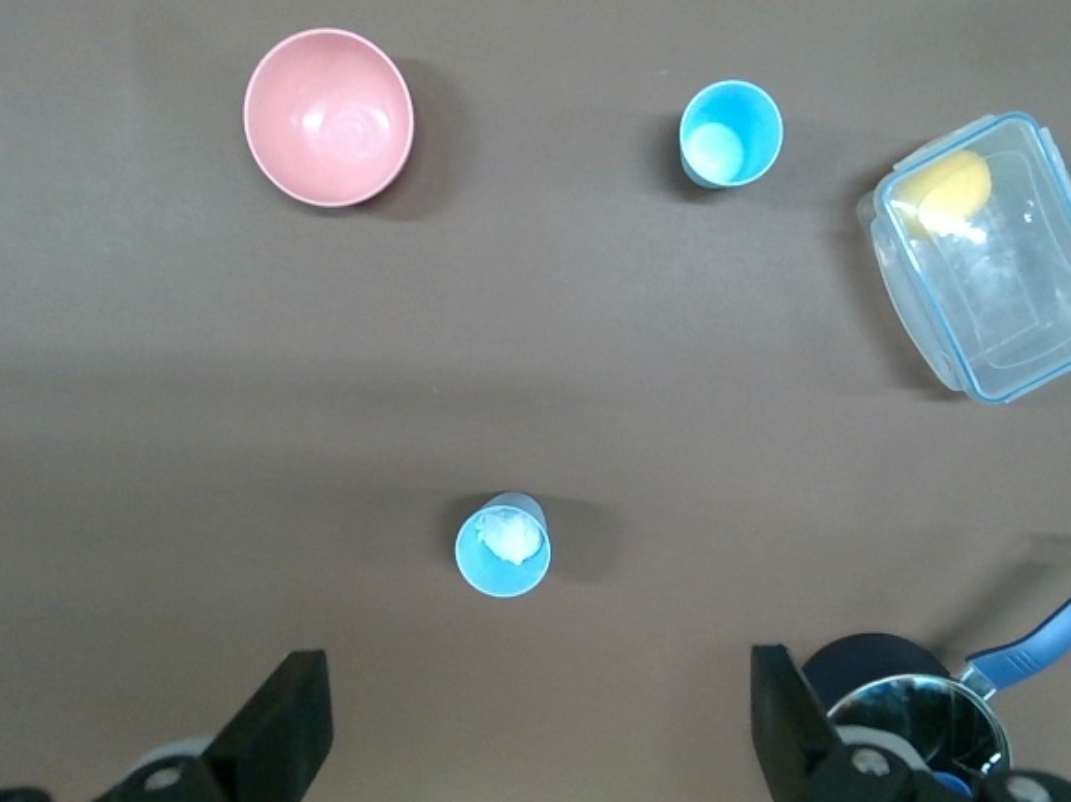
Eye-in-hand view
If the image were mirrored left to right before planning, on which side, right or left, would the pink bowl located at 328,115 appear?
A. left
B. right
B.
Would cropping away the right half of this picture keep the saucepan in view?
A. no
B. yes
A.
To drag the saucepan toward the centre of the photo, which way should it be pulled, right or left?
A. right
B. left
B.
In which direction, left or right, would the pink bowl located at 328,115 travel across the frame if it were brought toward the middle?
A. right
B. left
A.
